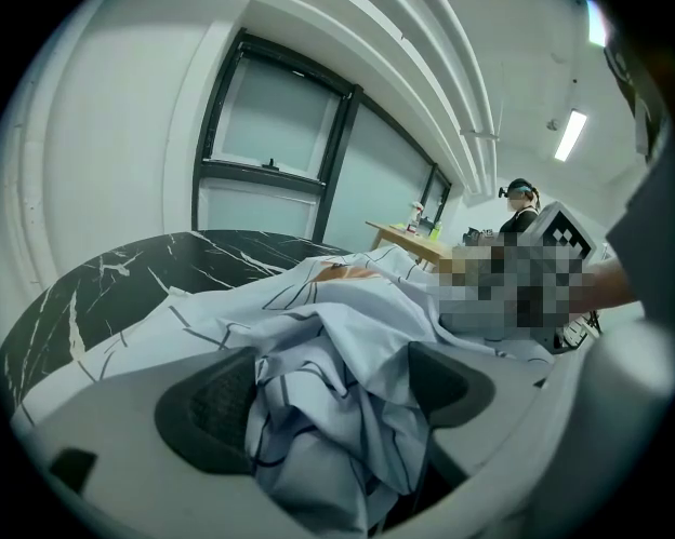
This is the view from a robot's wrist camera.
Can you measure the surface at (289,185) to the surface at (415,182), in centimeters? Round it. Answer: Approx. 173 centimeters
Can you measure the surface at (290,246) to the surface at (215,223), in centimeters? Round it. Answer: Approx. 83 centimeters
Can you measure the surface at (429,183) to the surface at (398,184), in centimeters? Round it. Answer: Approx. 73 centimeters
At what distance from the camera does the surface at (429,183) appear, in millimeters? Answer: Approx. 2005 millimeters
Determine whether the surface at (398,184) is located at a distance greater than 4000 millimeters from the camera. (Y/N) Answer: N
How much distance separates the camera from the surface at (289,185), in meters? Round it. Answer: Approx. 1.02 meters
